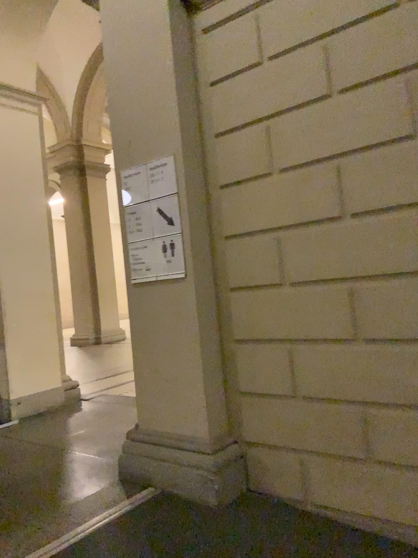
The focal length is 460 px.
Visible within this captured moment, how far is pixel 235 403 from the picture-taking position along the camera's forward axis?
253cm

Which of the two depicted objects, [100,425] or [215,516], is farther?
[100,425]

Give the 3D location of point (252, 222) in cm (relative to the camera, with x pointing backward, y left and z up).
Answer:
(-242, -23, 26)

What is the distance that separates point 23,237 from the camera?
4.58 m

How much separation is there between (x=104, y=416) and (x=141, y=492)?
166 cm

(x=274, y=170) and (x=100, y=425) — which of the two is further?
(x=100, y=425)

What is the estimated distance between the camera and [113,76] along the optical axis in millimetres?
2824

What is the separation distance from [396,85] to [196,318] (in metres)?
1.44

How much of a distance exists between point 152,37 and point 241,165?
2.99 feet

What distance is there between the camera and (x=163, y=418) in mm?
2664

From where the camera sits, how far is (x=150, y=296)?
2.68 m

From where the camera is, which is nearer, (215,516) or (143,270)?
(215,516)

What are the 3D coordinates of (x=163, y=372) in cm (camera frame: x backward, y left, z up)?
(-265, 26, -57)

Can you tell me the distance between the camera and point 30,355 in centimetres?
452

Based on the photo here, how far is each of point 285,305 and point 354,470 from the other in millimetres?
826

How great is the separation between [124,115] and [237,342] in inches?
58.9

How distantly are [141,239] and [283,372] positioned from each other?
1097 mm

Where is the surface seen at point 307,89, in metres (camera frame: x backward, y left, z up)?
(-2.21, -0.47, 0.88)

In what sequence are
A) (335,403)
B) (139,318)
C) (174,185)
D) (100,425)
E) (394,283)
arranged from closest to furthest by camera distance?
(394,283), (335,403), (174,185), (139,318), (100,425)

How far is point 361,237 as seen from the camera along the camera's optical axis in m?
2.08

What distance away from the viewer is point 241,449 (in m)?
2.49

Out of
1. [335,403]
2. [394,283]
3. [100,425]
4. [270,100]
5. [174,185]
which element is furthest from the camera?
[100,425]

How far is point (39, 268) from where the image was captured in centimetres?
459
